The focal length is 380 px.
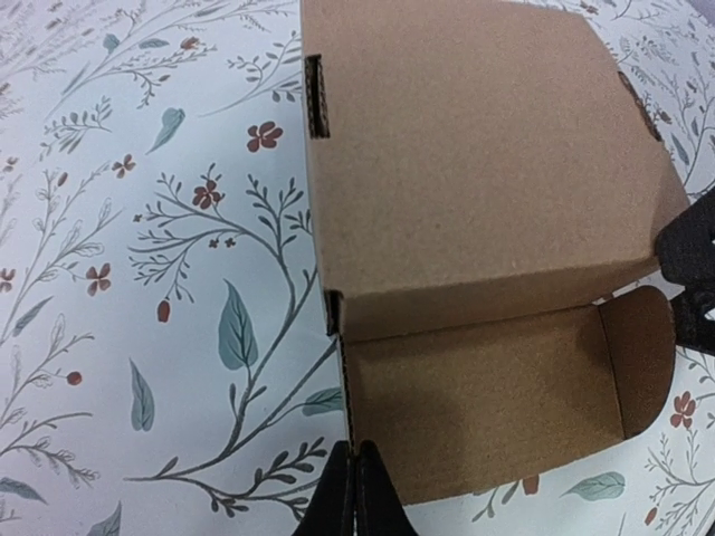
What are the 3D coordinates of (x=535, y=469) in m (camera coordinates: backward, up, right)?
(-0.110, -0.074, 0.064)

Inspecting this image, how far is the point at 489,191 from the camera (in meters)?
0.080

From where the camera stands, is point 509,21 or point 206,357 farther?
point 206,357

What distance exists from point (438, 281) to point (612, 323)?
96 millimetres

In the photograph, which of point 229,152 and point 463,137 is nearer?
point 463,137

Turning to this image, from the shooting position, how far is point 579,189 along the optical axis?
0.082 m

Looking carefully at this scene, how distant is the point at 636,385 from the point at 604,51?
0.393ft

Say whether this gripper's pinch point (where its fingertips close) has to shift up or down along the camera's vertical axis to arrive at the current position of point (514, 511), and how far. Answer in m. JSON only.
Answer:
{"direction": "down", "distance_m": 0.037}

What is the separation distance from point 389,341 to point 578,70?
109 mm

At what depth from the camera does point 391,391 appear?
120mm

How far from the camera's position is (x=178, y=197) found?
0.478 ft

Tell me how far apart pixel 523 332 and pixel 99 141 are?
21.0cm

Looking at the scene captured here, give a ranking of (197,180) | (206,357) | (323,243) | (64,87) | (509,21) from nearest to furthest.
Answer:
(323,243) < (509,21) < (206,357) < (197,180) < (64,87)

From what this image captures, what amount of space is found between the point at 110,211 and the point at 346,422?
132mm

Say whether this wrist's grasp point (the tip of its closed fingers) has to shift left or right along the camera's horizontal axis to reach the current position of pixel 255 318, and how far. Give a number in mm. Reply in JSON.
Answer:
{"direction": "left", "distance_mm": 35}

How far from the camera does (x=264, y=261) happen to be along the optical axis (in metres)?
0.137

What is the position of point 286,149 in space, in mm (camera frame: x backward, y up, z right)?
(-155, 48, -29)

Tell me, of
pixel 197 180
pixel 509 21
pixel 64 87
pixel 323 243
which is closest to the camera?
pixel 323 243

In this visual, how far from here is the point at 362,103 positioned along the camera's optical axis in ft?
0.283

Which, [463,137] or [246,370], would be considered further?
[246,370]

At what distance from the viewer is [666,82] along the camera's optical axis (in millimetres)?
194

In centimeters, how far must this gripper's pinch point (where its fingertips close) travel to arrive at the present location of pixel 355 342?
4.0

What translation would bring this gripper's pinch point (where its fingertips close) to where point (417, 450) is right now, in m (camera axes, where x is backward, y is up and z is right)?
(-0.021, -0.009, 0.020)

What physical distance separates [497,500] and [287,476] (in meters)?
0.074

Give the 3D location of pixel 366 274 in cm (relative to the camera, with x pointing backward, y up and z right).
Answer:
(-7.3, -0.2, 0.2)

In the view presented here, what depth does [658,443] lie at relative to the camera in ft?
0.373

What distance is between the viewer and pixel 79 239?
138 mm
